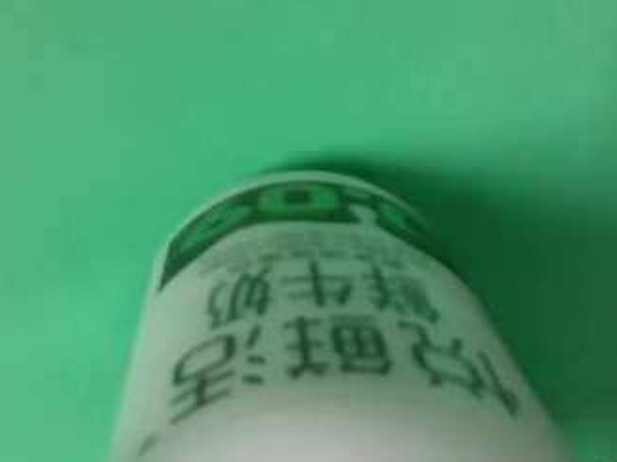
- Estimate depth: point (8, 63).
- Measured from the camera, point (8, 63) is 21.4 cm away.
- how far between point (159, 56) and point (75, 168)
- Between point (159, 56) and point (75, 168), the distance is 2.7 cm.
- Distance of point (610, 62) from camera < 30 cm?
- yes
